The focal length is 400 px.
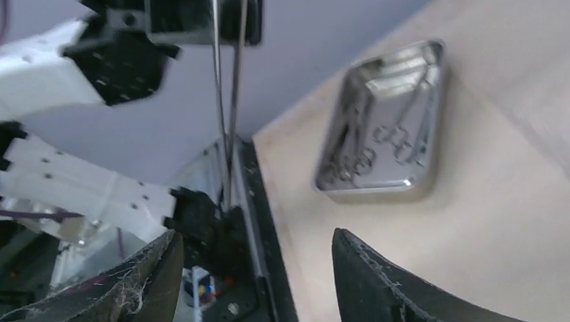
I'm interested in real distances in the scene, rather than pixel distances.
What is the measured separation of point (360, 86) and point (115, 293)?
612mm

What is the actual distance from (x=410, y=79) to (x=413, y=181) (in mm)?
184

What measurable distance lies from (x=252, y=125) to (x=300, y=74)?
0.14m

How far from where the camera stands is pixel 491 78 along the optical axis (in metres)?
0.52

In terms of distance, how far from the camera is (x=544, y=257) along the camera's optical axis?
370 mm

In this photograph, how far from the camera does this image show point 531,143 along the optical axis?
0.44 meters

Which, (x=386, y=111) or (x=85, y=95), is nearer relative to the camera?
(x=85, y=95)

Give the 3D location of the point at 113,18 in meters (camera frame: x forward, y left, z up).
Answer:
(0.209, 0.090, 0.075)

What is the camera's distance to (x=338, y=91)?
0.63m

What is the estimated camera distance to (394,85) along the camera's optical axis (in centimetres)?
62.2

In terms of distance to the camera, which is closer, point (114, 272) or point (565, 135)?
point (114, 272)

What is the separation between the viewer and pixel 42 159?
440 millimetres

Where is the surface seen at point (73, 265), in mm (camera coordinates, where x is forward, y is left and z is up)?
(900, 494, -243)

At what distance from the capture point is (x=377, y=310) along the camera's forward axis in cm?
9.0

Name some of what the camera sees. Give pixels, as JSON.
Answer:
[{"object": "tweezers", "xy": [236, 78]}]

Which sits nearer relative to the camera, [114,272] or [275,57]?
[114,272]

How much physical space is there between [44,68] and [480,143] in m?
0.46

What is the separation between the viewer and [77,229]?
944 millimetres
